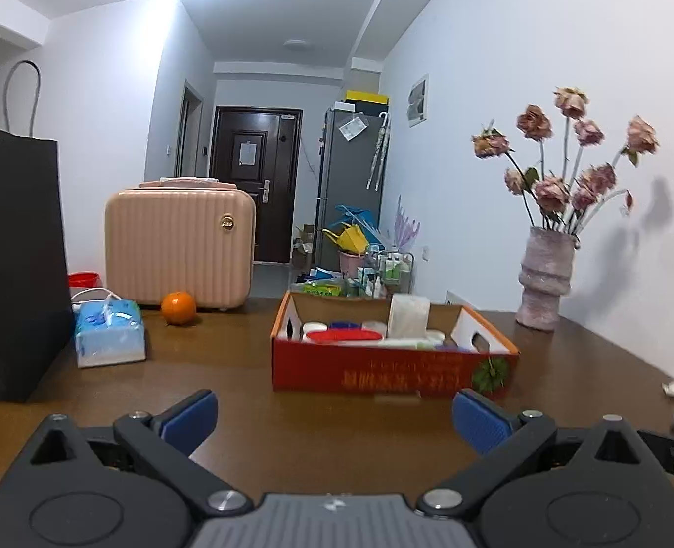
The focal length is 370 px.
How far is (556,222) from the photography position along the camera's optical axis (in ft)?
2.431

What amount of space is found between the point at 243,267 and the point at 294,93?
4.515m

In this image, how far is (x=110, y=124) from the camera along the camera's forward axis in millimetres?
2323

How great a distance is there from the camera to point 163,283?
64.6 cm

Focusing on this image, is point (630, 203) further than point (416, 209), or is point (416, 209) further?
point (416, 209)

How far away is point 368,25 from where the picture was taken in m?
2.680

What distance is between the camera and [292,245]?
4.789 m

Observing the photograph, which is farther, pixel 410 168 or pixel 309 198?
pixel 309 198

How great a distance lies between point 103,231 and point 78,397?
2703mm

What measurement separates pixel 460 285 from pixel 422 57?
66.68 inches

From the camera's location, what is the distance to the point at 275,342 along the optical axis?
0.413 m

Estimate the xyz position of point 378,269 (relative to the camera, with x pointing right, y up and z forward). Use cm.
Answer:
(25.8, 3.2, 229.6)

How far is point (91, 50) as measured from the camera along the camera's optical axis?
2.134m

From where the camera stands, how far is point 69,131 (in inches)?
88.94

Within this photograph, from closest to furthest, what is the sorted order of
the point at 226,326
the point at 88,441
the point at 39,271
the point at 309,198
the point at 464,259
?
the point at 88,441 → the point at 39,271 → the point at 226,326 → the point at 464,259 → the point at 309,198

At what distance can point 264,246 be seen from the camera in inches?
192.61

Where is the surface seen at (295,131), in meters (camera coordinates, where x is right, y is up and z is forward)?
(-0.538, 1.892, 4.622)

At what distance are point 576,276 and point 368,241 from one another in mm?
2007

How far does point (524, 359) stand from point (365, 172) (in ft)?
9.092

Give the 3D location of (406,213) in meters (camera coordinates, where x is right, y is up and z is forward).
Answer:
(0.485, 0.428, 2.530)

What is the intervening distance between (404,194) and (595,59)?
1.878 meters

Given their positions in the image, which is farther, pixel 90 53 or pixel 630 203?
pixel 90 53

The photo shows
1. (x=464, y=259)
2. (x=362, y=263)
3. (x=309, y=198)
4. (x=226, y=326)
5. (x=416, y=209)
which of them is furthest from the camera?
(x=309, y=198)
